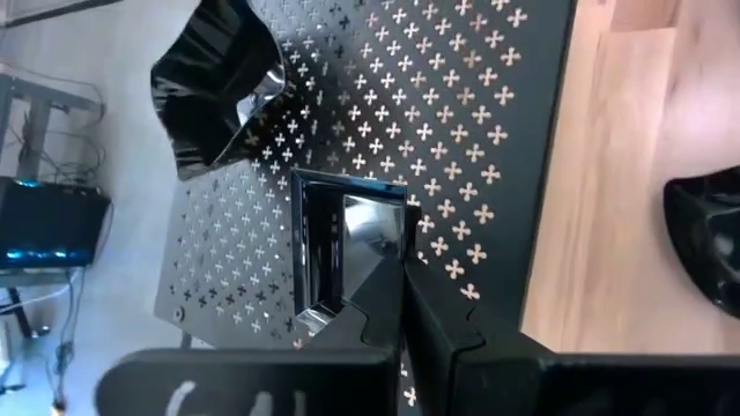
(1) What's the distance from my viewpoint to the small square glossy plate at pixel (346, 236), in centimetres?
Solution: Its depth is about 13.0 centimetres.
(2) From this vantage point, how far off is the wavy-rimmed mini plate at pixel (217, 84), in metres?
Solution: 0.228 metres, roughly.
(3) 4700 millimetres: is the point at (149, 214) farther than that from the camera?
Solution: No
